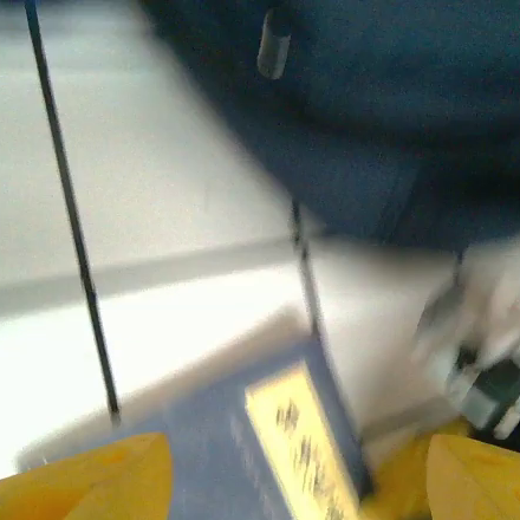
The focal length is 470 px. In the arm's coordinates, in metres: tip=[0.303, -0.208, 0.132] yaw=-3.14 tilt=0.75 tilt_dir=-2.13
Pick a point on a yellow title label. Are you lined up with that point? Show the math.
Yellow title label: pixel (310, 466)
Spot straight below the gripper: (172, 404)
Offset right in the image ≈ 0.066 m
Offset up in the image ≈ -0.031 m
Image right, in the arm's axes = (cos(yaw), sin(yaw)) = (cos(-3.14), sin(-3.14)) = (-1.000, -0.002)
Image up, in the arm's axes = (-sin(yaw), cos(yaw)) = (0.002, -1.000)
Move = offset right · image right + offset up · image up = 0.066 · (-1.000, -0.002) + (-0.031) · (0.002, -1.000) = (-0.066, 0.031) m
New position = tip + move = (0.303, -0.208) + (-0.066, 0.031) = (0.237, -0.177) m
Distance to move = √((-0.066)² + 0.031²) = 0.073 m
Lined up (within 0.02 m)? 0.073 ≥ 0.02, so no
